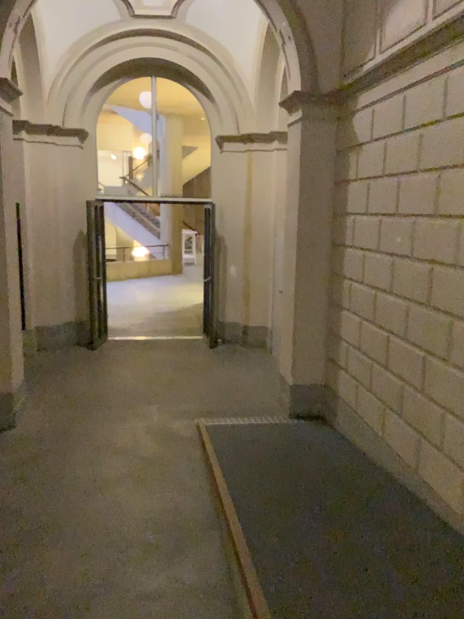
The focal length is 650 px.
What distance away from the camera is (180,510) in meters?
4.44

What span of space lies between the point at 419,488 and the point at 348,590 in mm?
1452

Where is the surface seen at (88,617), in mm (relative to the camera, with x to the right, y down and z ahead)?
(-723, 1552, 3268)

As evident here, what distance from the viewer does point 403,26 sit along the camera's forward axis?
15.0ft

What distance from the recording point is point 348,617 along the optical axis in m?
2.72

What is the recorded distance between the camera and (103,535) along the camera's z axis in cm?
409

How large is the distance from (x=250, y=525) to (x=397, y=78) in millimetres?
3175

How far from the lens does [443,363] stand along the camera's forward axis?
3.89m

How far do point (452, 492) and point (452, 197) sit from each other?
1.70 m

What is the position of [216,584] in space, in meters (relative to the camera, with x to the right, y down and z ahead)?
(-0.08, 1.52, 3.59)

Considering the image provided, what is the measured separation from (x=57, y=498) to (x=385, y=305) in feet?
8.96

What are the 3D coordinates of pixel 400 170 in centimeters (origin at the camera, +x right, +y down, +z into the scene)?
(118, -97, 457)

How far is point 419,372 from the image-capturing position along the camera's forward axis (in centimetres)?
423

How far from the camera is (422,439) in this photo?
417cm

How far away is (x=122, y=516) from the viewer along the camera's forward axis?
4338 millimetres

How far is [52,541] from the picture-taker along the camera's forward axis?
3997 millimetres
